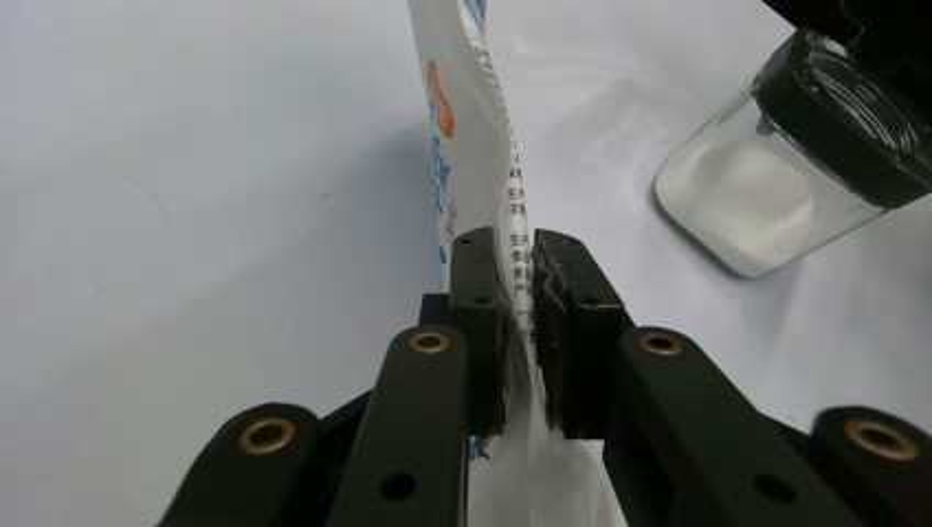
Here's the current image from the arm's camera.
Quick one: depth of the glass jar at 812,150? approx. 17.8 cm
